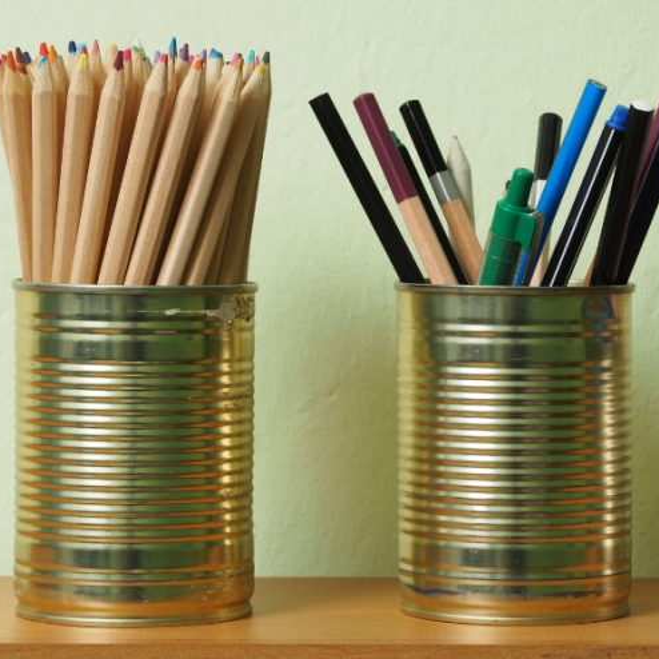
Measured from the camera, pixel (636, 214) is 60.1 cm away.
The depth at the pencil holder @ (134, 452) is 58.6 cm.
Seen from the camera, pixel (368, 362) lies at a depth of 69.9 cm.
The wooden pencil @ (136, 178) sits 58.4 cm from the camera.
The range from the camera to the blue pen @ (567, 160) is 60.8 cm.
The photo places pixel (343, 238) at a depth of 69.8 cm.
